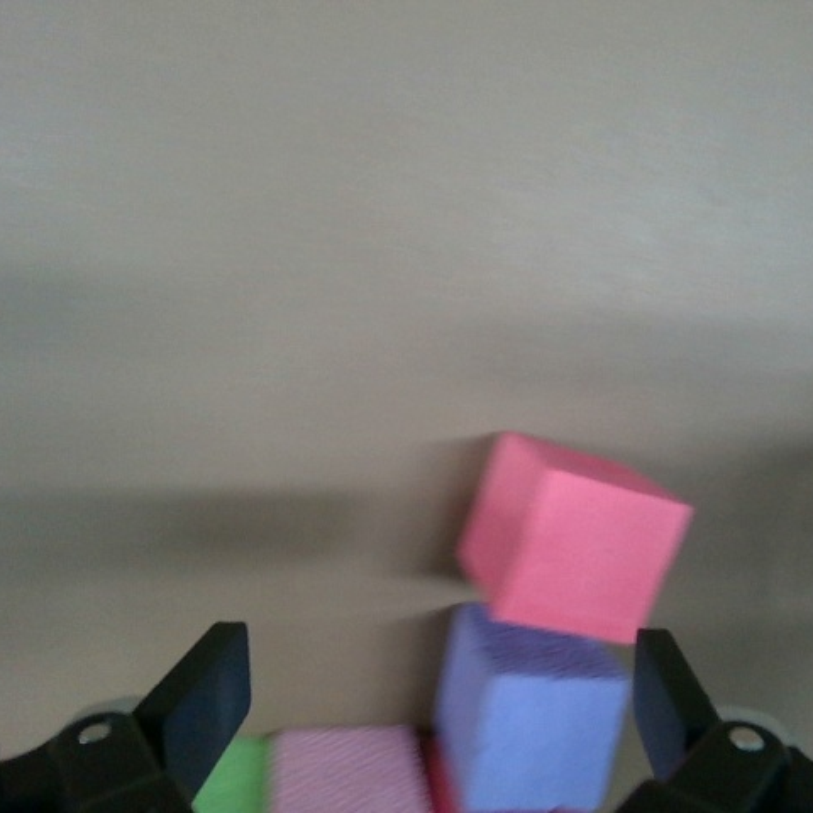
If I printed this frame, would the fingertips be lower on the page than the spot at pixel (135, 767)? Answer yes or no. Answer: No.
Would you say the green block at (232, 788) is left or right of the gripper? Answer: Left, judging by the image.
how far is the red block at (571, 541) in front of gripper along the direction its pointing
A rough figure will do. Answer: 6 cm forward.
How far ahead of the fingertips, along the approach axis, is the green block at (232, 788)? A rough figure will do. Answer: About 9 cm.
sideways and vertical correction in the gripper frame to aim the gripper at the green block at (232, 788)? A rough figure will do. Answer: It's 9 cm left and 9 cm down in the gripper's frame.
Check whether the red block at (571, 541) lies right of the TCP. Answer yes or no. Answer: yes
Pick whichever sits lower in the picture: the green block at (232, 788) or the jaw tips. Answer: In the picture, the green block at (232, 788) appears lower than the jaw tips.
